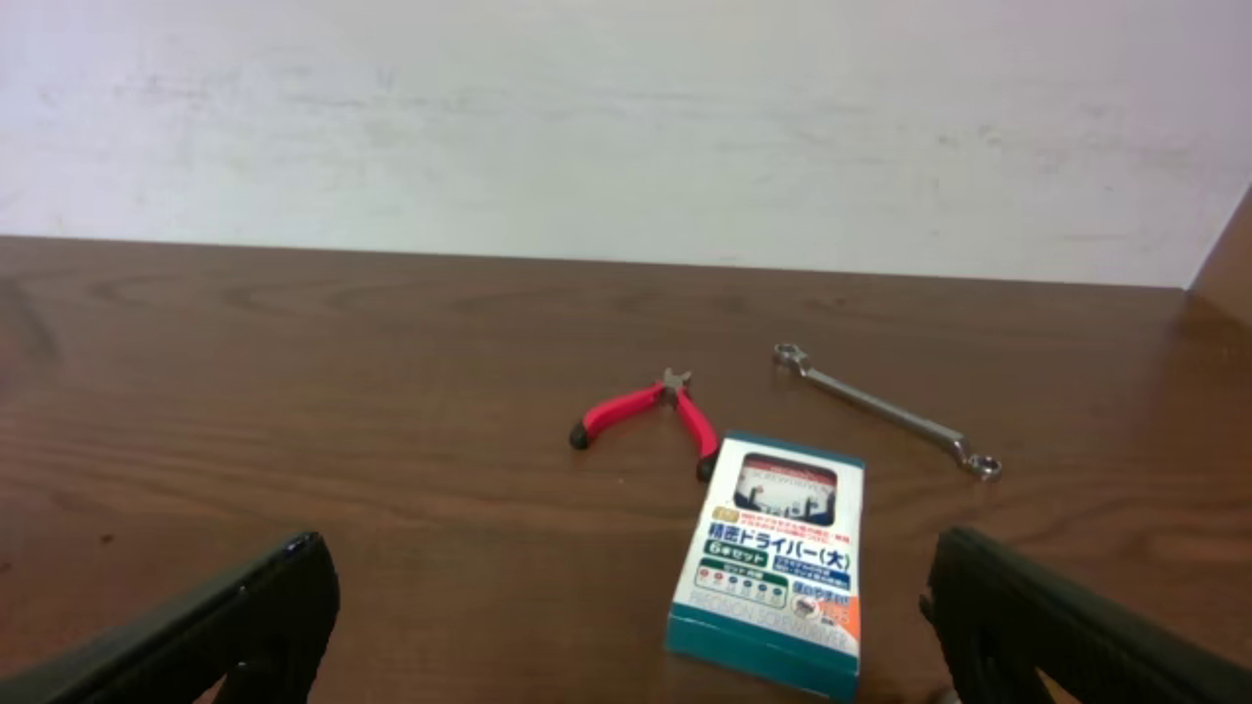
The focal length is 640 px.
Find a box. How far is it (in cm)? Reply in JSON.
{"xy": [767, 595], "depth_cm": 26.8}
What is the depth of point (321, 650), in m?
0.094
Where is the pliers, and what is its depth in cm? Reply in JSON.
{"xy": [623, 407], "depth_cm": 40.5}
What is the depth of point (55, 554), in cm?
29.8
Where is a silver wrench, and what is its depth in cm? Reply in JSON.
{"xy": [981, 466], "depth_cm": 37.4}
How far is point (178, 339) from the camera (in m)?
0.466
